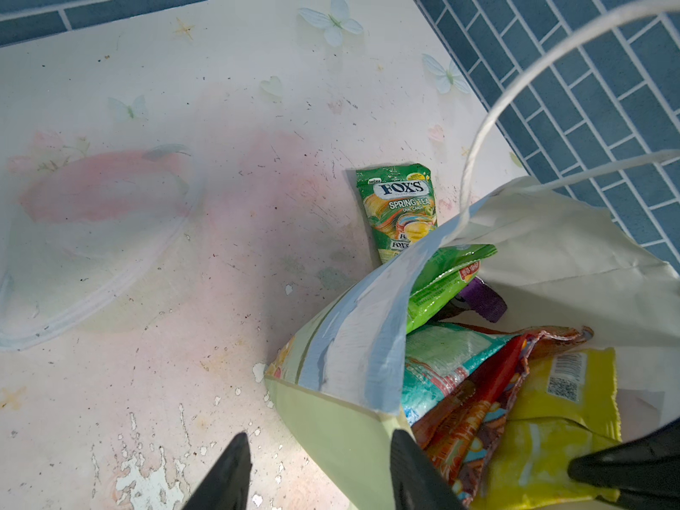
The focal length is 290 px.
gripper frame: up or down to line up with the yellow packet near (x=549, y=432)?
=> down
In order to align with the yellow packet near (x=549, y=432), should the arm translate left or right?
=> right
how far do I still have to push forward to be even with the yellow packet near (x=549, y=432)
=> approximately 0.066m
